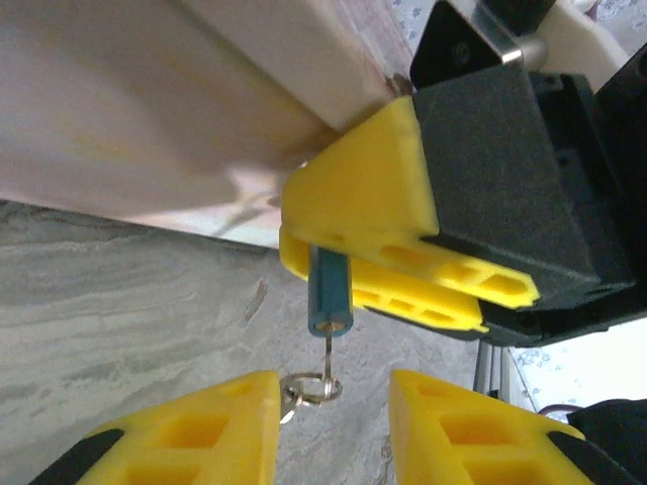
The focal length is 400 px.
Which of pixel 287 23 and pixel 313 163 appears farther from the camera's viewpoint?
pixel 313 163

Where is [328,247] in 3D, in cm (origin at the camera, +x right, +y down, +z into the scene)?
(0.0, 0.1, 9.7)

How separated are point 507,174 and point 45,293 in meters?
0.117

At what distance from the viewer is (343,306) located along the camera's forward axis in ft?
0.307

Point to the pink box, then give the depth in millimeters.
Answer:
[153,91], 75 millimeters

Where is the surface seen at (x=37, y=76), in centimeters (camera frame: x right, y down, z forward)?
(-4.9, -2.8, 6.6)

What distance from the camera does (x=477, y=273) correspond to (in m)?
0.083

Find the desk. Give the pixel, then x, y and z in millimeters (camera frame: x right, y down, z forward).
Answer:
(122, 293), at (-63, 16, 122)

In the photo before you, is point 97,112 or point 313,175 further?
point 313,175

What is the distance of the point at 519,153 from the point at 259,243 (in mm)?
115

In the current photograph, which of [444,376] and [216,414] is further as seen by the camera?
[444,376]

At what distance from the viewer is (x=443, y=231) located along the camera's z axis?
75 mm

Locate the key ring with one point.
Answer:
[308, 388]

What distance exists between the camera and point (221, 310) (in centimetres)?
15.4

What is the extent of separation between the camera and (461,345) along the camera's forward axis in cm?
42.4

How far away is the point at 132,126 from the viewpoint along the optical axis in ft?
0.273

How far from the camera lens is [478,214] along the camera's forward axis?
0.077m

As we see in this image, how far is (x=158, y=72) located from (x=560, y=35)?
0.427 feet

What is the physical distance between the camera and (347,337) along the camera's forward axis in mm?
227

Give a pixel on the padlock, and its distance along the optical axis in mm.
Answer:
[329, 295], 94 mm
